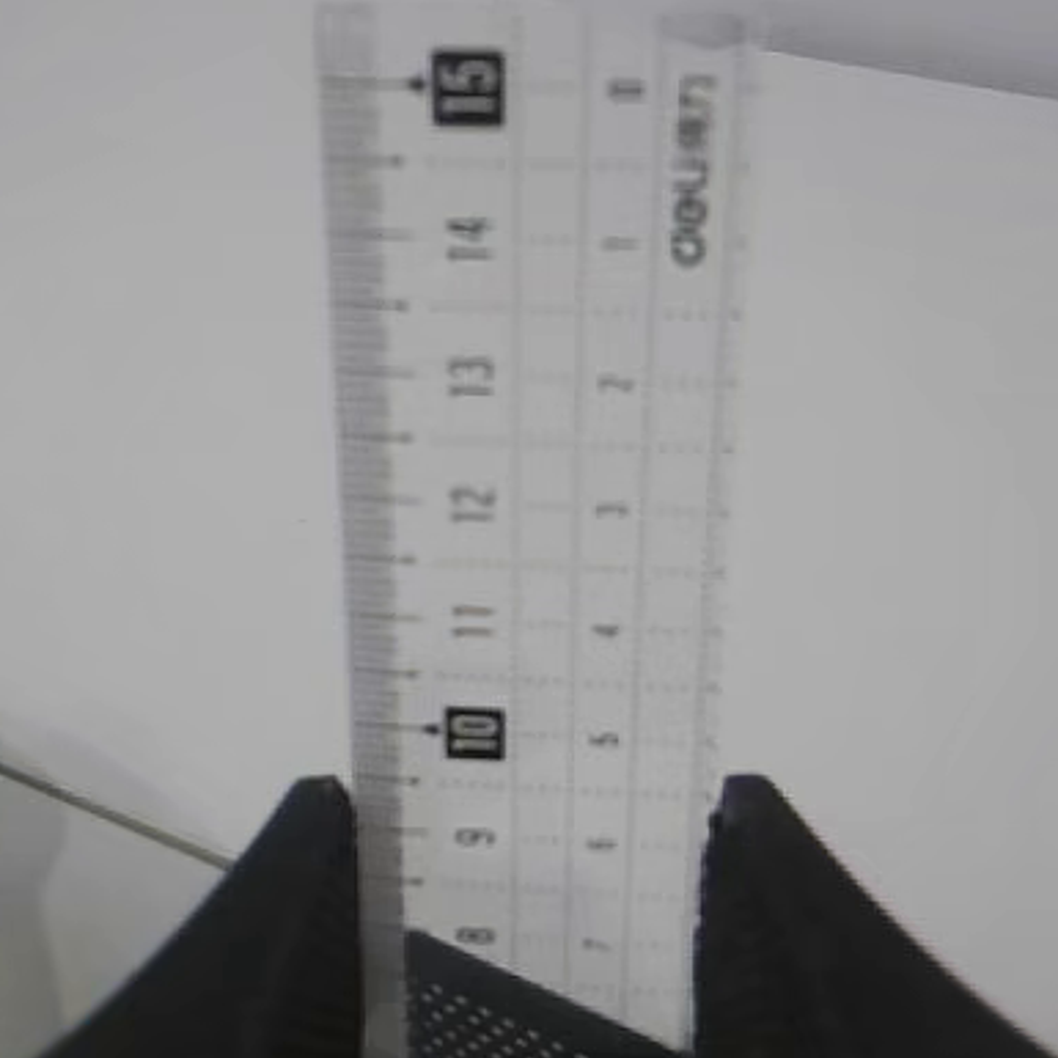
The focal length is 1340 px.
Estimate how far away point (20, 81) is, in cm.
67.2
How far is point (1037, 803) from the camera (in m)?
0.319
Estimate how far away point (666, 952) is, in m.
0.120
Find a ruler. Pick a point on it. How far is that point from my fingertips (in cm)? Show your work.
Where the fingertips would meet: pixel (522, 815), depth ~ 12.1 cm
Ruler: pixel (534, 166), depth ~ 9.1 cm
Forward = object depth - fingertip depth = 9.1 - 12.1 = -3.0 cm
Right of the fingertips ~ 0.1 cm
Down from the fingertips ~ -5.0 cm
Distance = sqrt(forward**2 + right**2 + down**2) = sqrt((-3.0)**2 + 0.1**2 + (-5.0)**2) = 5.8 cm
